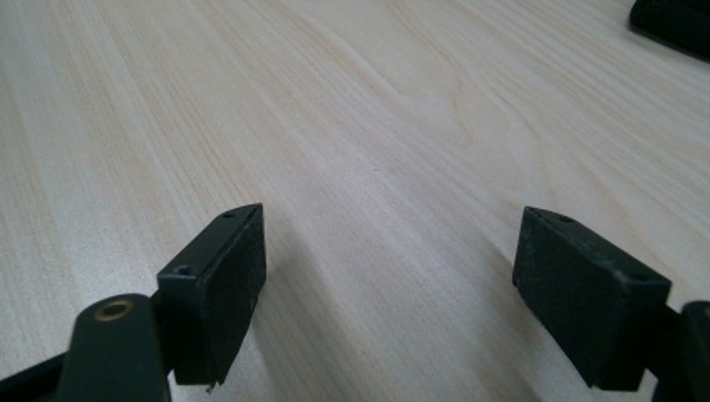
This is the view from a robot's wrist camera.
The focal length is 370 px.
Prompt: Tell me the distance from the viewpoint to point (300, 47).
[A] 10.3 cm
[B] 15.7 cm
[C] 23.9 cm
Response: B

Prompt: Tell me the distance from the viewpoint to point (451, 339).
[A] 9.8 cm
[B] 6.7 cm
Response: A

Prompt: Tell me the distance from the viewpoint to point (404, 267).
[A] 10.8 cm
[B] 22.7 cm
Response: A

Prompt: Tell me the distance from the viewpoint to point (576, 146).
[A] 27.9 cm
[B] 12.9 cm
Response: B

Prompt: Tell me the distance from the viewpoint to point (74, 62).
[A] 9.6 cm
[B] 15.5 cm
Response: B

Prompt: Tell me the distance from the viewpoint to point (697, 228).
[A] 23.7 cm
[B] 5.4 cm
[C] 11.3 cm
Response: C

